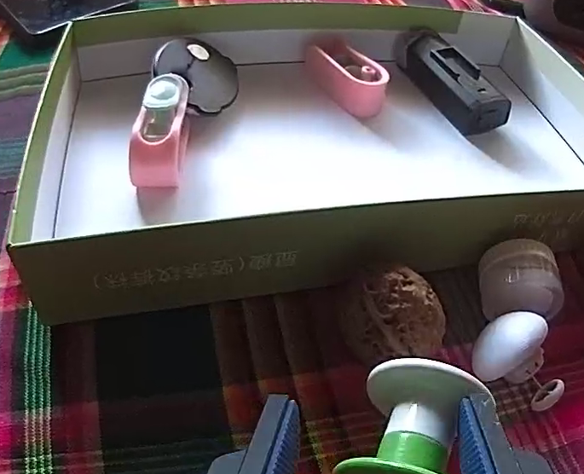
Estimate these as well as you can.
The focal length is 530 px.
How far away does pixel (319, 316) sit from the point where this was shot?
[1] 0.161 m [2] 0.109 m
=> [1] 0.161 m
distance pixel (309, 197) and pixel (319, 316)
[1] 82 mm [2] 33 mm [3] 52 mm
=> [3] 52 mm
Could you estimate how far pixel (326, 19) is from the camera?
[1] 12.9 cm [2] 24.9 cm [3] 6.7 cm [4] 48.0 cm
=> [2] 24.9 cm
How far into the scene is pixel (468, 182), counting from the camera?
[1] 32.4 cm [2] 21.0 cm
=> [2] 21.0 cm
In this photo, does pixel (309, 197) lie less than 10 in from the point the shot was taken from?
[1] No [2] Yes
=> [2] Yes
